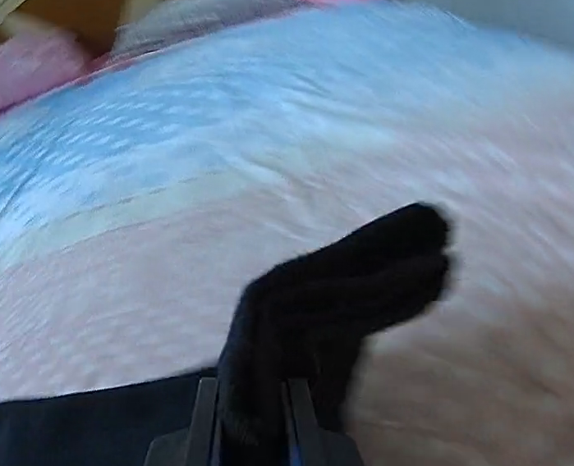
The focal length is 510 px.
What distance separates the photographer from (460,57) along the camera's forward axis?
2.122 ft

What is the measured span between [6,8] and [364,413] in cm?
195.2

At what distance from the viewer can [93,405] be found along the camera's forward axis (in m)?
0.23

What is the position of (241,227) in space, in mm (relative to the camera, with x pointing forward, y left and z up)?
(388, 34, 4)

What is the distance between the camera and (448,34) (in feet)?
2.59

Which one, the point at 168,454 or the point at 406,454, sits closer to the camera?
the point at 168,454

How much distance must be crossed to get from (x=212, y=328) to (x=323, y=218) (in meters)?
0.12

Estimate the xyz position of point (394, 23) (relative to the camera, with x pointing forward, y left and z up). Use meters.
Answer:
(0.935, -0.218, 0.417)

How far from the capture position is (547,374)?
191 mm

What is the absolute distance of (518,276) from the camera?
244mm

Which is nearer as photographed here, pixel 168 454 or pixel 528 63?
pixel 168 454

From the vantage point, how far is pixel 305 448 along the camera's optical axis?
0.278 feet

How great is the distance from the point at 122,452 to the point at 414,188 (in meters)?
0.27

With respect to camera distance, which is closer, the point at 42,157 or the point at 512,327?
the point at 512,327

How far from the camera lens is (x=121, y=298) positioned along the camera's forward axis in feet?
1.13

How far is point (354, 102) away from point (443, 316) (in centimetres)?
38.8

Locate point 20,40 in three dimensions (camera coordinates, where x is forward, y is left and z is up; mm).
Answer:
(1413, 852, 647)

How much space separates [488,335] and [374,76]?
0.50 meters

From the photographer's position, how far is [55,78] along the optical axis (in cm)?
135.2

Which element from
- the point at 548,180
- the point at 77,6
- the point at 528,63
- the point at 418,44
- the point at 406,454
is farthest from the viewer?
the point at 77,6

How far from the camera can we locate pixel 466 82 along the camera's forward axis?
0.55 metres

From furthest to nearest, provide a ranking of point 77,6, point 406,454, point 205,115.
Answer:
1. point 77,6
2. point 205,115
3. point 406,454

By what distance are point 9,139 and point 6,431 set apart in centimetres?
94.4
